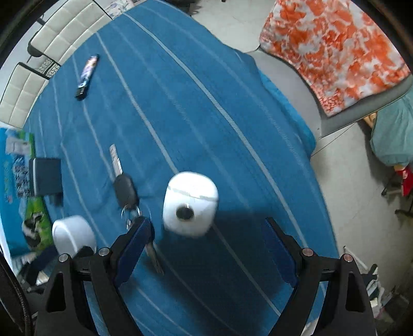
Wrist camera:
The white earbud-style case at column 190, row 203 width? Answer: 46 mm
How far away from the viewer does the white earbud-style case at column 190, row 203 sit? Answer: 133 mm
